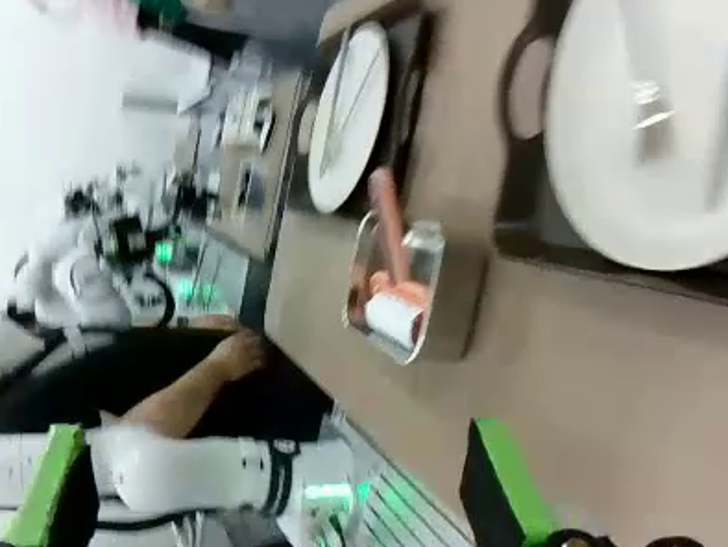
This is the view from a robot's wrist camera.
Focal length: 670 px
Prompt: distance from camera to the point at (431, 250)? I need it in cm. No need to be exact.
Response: 62 cm

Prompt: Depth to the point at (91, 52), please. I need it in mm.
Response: 3796 mm

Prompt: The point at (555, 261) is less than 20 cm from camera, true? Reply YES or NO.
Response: NO

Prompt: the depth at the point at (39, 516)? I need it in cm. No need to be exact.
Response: 10 cm

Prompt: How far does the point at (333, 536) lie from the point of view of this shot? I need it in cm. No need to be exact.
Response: 103 cm

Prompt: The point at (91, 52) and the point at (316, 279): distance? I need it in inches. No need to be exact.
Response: 139 in

